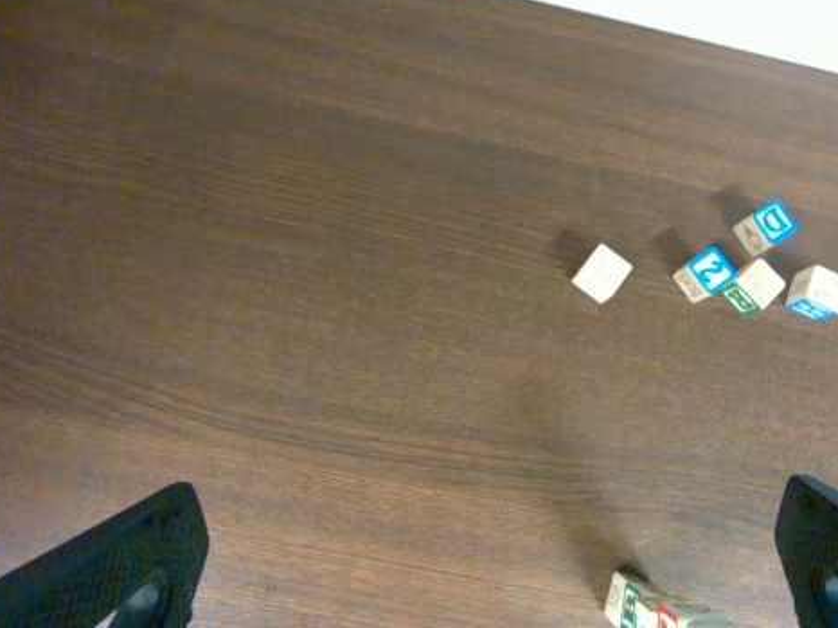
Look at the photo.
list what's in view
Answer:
Several small cubes, some with coloured letters or numbers, on a brown wood-grain surface, plus dark gripper fingers at the lower edges.
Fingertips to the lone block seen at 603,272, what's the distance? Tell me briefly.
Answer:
Looks like 36.3cm.
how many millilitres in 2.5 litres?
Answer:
2.5 litres is 2500 millilitres.
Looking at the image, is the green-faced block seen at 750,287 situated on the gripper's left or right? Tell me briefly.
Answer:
Right!
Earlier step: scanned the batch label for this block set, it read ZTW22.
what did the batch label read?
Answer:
The batch label read ZTW22.
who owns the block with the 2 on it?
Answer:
Can't tell from a photo
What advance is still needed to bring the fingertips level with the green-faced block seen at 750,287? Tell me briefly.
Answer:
Around 34.5cm forward.
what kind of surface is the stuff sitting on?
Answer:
Dark brown wood-grain surface
